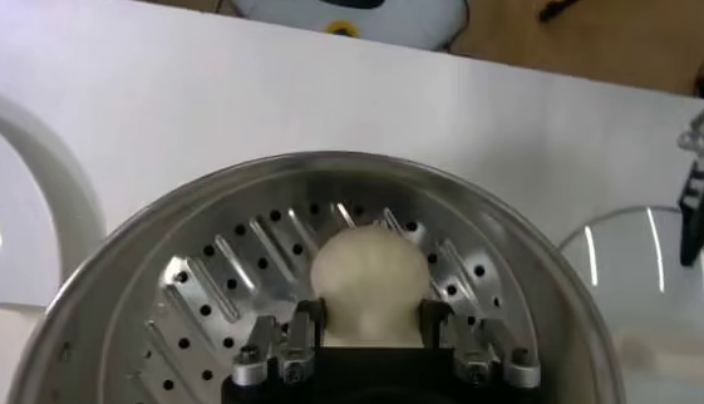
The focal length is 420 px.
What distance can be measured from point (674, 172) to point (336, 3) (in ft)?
2.311

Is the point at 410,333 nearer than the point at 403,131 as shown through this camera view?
Yes

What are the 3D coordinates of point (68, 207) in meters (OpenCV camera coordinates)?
(-0.263, 0.005, 0.383)

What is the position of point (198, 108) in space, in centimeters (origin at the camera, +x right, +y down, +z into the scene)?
(-14.4, -8.7, 39.2)

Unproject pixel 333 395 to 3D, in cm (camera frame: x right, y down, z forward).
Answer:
(-0.6, 6.4, 13.6)

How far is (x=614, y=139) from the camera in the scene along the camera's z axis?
436 millimetres

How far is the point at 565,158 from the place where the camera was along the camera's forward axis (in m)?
0.431

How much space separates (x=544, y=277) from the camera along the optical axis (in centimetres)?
23.4

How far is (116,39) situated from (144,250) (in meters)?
0.259

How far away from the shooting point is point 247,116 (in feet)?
1.301

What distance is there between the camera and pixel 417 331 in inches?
8.97

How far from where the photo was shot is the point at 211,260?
25.1 cm

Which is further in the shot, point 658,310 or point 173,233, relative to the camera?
point 658,310

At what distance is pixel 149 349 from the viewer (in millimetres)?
254

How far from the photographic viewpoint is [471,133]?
0.419m

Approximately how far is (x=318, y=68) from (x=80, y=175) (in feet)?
0.794

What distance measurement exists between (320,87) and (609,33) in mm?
1208

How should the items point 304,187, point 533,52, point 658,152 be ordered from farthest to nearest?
point 533,52
point 658,152
point 304,187

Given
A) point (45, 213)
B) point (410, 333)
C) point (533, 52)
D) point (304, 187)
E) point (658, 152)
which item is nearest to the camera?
point (410, 333)

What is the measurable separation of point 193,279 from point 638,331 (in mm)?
444

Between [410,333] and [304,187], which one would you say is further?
[304,187]

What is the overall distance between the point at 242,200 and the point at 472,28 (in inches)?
44.84

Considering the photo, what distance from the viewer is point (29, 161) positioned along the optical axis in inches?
14.87
